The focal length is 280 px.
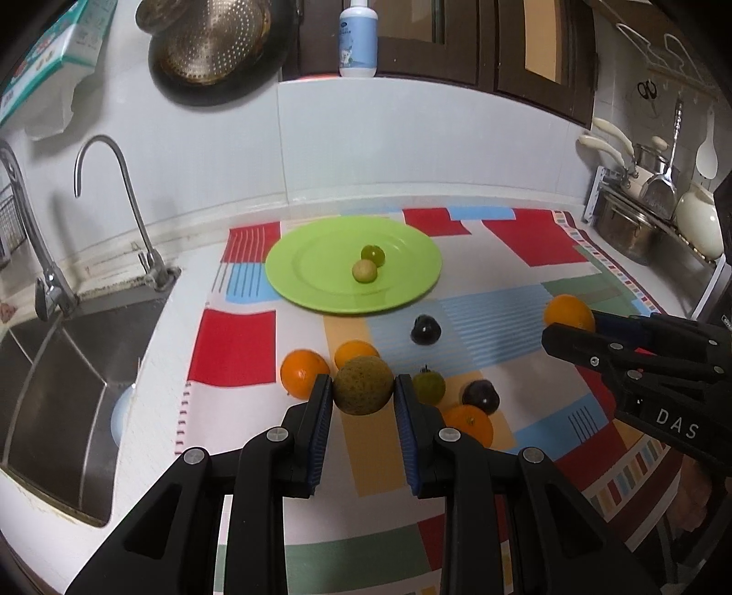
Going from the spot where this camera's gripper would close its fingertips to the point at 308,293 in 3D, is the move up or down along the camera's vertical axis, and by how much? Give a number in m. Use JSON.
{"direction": "up", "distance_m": 0.052}

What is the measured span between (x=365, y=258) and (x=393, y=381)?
233 mm

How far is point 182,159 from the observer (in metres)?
0.326

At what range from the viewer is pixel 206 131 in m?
0.308

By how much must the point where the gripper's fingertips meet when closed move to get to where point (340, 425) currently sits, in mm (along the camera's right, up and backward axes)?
(-16, -50, -66)

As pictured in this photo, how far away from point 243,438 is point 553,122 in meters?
0.707

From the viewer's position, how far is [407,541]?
5.17 inches

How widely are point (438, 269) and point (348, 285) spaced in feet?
0.342

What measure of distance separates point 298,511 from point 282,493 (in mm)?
119

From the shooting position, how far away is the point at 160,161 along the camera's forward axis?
0.313m

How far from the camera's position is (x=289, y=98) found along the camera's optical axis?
12.22 inches

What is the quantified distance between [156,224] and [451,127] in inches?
20.98

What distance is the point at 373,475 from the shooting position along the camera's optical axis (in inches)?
6.58

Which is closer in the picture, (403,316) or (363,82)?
(403,316)

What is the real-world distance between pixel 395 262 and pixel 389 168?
0.187 metres

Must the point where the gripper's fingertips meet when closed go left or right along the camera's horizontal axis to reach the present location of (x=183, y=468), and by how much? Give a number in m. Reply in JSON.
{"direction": "left", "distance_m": 0.048}

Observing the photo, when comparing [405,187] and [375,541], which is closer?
[375,541]

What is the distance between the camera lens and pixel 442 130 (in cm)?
38.4

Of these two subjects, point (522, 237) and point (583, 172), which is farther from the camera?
point (583, 172)

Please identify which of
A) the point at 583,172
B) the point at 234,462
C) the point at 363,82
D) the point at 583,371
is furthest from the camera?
the point at 583,172

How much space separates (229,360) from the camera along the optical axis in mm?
235

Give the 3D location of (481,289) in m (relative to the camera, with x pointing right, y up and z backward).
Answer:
(0.143, 0.025, -0.317)

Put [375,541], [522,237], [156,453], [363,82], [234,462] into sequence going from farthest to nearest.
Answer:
[522,237]
[363,82]
[156,453]
[375,541]
[234,462]

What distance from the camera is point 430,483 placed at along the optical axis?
6.2cm

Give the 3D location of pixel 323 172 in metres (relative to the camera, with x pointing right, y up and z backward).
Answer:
(-0.062, 0.218, -0.404)

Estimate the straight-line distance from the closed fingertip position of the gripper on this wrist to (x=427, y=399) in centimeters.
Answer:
8.5

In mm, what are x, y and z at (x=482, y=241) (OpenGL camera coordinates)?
(191, 110, -410)
